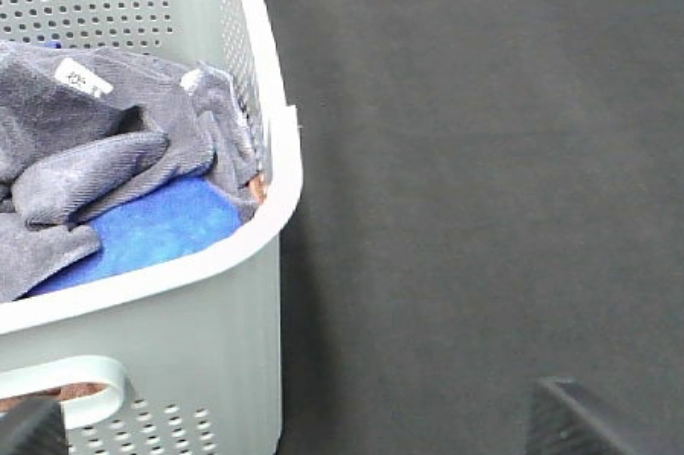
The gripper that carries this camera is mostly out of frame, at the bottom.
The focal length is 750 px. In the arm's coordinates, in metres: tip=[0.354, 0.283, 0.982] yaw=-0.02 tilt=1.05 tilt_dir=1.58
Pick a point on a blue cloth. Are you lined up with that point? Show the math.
Blue cloth: at (163, 233)
Going straight down, the gripper lands: below the image
Offset right in the image ≈ -0.070 m
Offset up in the image ≈ 0.207 m
Image right, in the arm's axes = (cos(yaw), sin(yaw)) = (cos(-0.02), sin(-0.02)) = (1.000, -0.020)
Image up, in the arm's axes = (-sin(yaw), cos(yaw)) = (0.020, 1.000)
Move = offset right × image right + offset up × image up = -0.070 × (1.000, -0.020) + 0.207 × (0.020, 1.000) = (-0.066, 0.208) m
Target = tip + move = (0.354, 0.283) + (-0.066, 0.208) = (0.288, 0.491) m
Distance to move = √((-0.066)² + 0.208²) = 0.218 m
Lined up (within 0.02 m)? 0.218 ≥ 0.02, so no
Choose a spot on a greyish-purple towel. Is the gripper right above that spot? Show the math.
Greyish-purple towel: at (35, 165)
Going straight down, the gripper lands: below the image
Offset right in the image ≈ -0.138 m
Offset up in the image ≈ 0.238 m
Image right, in the arm's axes = (cos(yaw), sin(yaw)) = (cos(-0.02), sin(-0.02)) = (1.000, -0.020)
Image up, in the arm's axes = (-sin(yaw), cos(yaw)) = (0.020, 1.000)
Move = offset right × image right + offset up × image up = -0.138 × (1.000, -0.020) + 0.238 × (0.020, 1.000) = (-0.133, 0.241) m
Target = tip + move = (0.354, 0.283) + (-0.133, 0.241) = (0.221, 0.524) m
Distance to move = √((-0.133)² + 0.241²) = 0.275 m
Lined up (within 0.02 m)? 0.275 ≥ 0.02, so no
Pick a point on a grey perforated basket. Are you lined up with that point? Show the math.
Grey perforated basket: at (218, 309)
Going straight down, the gripper lands: below the image
Offset right in the image ≈ -0.025 m
Offset up in the image ≈ 0.087 m
Image right, in the arm's axes = (cos(yaw), sin(yaw)) = (cos(-0.02), sin(-0.02)) = (1.000, -0.020)
Image up, in the arm's axes = (-sin(yaw), cos(yaw)) = (0.020, 1.000)
Move = offset right × image right + offset up × image up = -0.025 × (1.000, -0.020) + 0.087 × (0.020, 1.000) = (-0.023, 0.087) m
Target = tip + move = (0.354, 0.283) + (-0.023, 0.087) = (0.331, 0.370) m
Distance to move = √((-0.023)² + 0.087²) = 0.090 m
Lined up (within 0.02 m)? 0.090 ≥ 0.02, so no
